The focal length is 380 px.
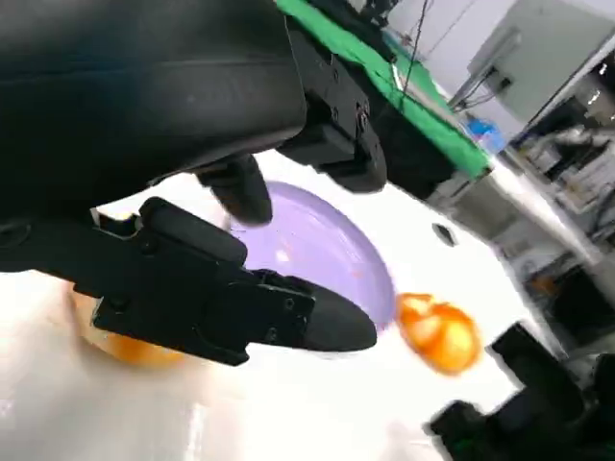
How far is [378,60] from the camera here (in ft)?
3.390

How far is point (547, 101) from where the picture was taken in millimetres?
1234

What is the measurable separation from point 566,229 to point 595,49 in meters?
0.597

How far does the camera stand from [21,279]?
221 mm

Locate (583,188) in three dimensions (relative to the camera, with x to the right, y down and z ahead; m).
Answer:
(2.326, -0.373, 3.212)

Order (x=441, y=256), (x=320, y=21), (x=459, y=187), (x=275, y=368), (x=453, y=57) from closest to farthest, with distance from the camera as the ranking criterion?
(x=275, y=368) < (x=441, y=256) < (x=320, y=21) < (x=459, y=187) < (x=453, y=57)

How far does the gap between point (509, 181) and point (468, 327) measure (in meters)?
1.016

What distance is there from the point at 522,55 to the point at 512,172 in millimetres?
432

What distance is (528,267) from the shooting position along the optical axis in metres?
2.712

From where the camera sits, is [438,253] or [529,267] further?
[529,267]

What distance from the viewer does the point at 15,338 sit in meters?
0.199

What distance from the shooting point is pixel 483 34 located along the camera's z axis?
209.6 cm

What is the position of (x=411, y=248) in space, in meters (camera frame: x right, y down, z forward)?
(0.155, 0.026, 0.593)

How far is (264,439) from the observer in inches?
9.59

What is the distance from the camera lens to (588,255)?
4.318 feet

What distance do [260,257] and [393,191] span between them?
0.431m

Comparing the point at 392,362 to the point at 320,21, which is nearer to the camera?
the point at 392,362

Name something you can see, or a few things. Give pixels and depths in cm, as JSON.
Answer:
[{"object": "plate", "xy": [317, 241], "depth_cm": 42.9}]
